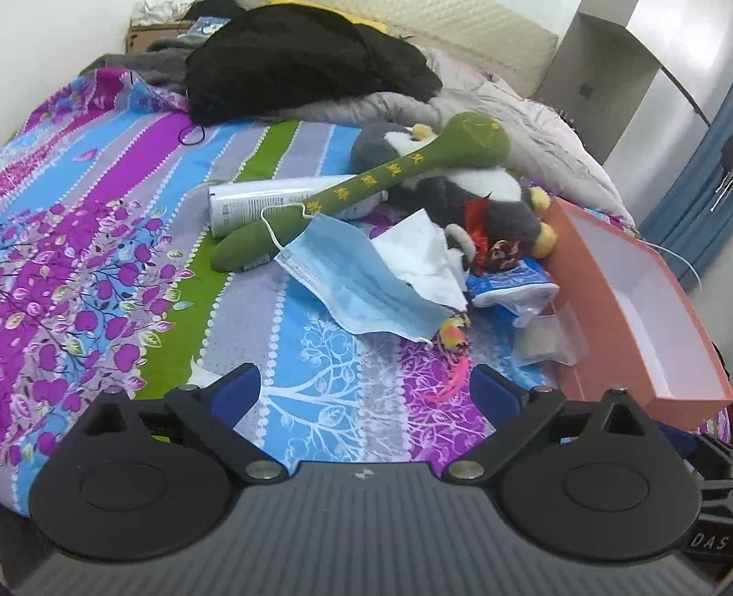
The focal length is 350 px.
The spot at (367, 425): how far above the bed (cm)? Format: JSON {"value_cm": 0.0}
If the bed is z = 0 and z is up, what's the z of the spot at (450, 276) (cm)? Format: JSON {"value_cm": 5.3}
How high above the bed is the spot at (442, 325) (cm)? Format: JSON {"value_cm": 2.2}
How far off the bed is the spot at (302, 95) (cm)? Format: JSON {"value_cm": 5.3}
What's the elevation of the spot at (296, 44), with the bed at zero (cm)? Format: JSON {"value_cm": 14.5}
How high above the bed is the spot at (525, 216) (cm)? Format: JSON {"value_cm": 7.9}
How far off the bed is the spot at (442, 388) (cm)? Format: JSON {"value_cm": 0.0}
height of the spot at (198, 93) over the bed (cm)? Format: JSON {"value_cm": 4.5}
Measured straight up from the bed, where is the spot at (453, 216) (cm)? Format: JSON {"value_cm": 3.5}
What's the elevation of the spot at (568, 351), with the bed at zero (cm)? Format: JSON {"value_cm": 3.2}
